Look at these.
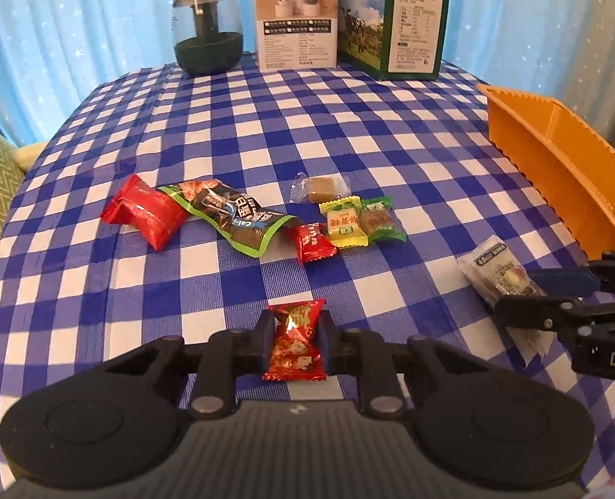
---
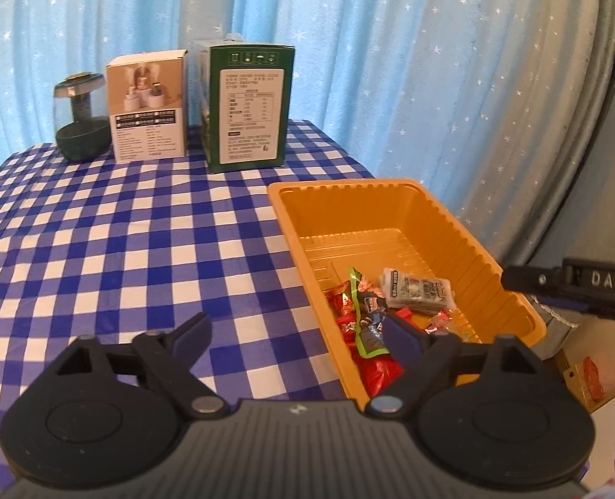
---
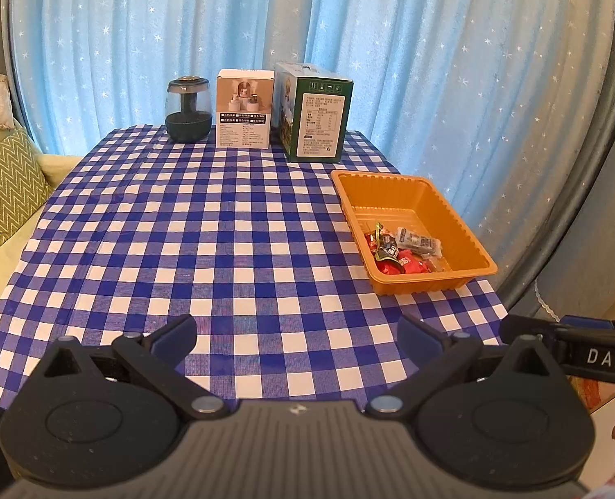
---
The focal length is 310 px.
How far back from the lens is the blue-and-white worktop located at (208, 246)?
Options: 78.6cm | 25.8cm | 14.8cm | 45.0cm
45.0cm

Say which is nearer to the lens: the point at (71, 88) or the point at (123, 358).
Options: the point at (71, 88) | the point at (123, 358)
the point at (123, 358)

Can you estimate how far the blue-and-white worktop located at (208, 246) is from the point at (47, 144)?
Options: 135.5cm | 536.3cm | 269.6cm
135.5cm

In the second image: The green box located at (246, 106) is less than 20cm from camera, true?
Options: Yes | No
No

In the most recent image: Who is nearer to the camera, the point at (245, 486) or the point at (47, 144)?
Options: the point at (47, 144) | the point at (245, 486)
the point at (245, 486)

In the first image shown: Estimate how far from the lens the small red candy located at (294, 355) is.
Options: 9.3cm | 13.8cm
13.8cm

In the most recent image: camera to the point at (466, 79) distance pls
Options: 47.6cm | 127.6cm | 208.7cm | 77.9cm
77.9cm

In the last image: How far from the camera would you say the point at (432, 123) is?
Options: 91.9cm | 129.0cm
91.9cm

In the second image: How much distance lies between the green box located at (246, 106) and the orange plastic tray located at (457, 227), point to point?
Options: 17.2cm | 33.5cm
33.5cm

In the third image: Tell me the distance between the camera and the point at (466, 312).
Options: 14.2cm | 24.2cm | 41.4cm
41.4cm

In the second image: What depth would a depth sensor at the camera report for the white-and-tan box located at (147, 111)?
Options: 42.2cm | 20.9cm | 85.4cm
42.2cm

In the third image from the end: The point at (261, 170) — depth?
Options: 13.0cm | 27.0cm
27.0cm

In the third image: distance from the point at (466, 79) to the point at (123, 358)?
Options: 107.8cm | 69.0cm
107.8cm

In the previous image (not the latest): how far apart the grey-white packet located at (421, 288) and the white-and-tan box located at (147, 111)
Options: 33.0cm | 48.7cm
48.7cm

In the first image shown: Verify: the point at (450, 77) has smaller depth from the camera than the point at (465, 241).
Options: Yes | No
No

